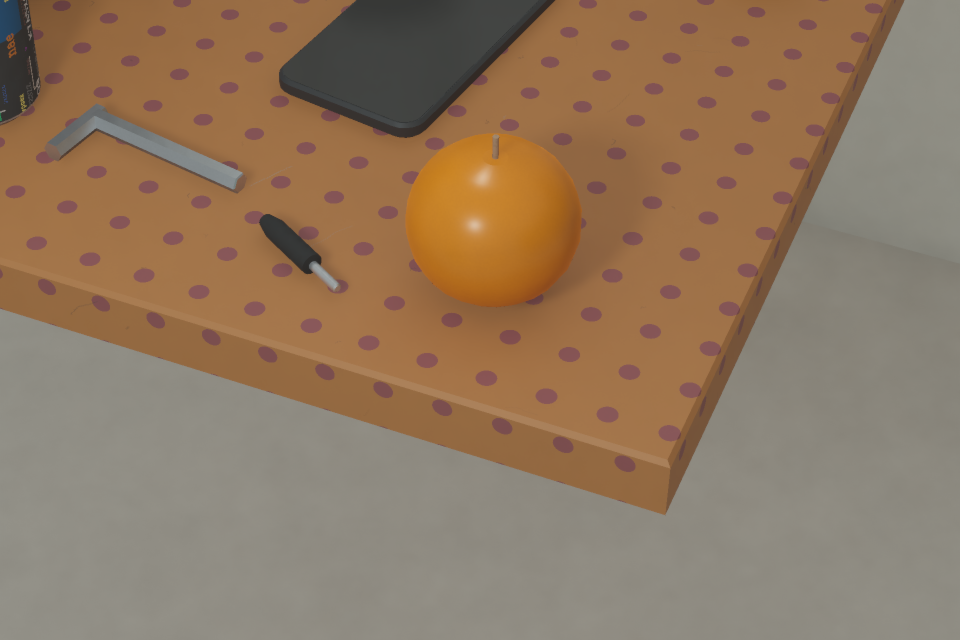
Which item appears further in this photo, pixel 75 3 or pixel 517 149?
pixel 75 3

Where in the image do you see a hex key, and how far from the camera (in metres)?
(144, 144), 0.938 metres

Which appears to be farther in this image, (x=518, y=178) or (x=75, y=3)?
(x=75, y=3)

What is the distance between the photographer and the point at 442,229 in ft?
2.750

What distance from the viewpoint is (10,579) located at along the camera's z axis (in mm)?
1625

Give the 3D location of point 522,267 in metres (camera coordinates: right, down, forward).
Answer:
(0.016, -0.020, 0.839)

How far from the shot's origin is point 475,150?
84.8 centimetres

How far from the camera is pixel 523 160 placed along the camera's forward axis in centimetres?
84.5

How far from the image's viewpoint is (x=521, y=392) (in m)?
0.842

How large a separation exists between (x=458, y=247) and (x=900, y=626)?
2.849 feet

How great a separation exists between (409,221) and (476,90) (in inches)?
5.55

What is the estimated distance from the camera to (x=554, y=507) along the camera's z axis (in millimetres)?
1685

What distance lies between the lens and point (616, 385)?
33.30 inches

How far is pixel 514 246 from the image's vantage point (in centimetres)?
83.5

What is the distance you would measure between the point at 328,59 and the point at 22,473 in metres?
0.811

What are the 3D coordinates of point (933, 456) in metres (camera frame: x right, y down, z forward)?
(0.356, 0.107, 1.730)

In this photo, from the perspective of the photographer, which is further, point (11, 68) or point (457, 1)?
point (457, 1)

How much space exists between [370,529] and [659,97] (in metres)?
0.753
